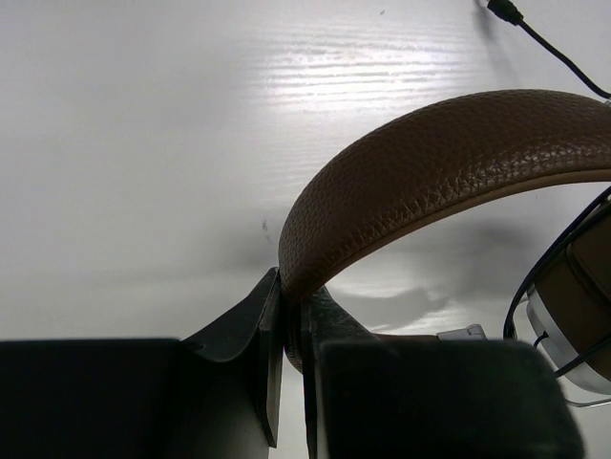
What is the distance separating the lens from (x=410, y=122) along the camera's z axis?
97mm

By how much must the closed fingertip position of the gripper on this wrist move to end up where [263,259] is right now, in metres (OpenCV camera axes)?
(-0.019, -0.002, 0.063)

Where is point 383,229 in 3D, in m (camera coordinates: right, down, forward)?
(0.018, -0.001, 0.090)

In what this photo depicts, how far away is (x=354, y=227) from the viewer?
0.307 ft

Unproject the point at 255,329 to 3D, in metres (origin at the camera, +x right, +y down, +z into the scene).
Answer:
(-0.012, 0.022, 0.086)

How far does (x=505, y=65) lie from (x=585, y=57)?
0.175ft

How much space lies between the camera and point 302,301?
106 millimetres

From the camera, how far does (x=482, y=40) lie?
214mm

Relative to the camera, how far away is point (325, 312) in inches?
3.80

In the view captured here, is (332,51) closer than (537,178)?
No

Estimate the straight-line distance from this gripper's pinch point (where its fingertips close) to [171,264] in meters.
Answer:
0.089

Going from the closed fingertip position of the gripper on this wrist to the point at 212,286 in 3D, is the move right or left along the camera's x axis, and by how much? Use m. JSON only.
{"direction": "left", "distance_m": 0.048}

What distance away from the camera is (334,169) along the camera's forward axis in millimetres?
107

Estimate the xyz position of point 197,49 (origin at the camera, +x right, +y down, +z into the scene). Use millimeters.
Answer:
(-57, -96, 192)

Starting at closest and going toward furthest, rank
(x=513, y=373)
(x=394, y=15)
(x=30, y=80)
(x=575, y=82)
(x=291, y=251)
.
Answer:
(x=513, y=373)
(x=291, y=251)
(x=30, y=80)
(x=394, y=15)
(x=575, y=82)

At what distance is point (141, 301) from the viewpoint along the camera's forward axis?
0.206 metres

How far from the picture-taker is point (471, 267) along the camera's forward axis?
0.764 ft

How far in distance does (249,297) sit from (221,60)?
0.141 metres

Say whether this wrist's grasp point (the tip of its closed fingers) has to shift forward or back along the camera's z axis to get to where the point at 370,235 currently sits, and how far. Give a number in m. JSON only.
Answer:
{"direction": "back", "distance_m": 0.058}

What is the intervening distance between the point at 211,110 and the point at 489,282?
0.196m

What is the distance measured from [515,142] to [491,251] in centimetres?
16.8

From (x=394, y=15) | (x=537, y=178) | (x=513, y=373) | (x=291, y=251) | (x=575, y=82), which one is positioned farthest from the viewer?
(x=575, y=82)

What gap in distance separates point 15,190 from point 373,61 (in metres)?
0.200

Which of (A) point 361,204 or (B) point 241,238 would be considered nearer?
(A) point 361,204

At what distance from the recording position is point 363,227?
3.63 inches

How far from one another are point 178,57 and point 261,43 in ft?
0.143

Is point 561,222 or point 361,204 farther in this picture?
point 561,222
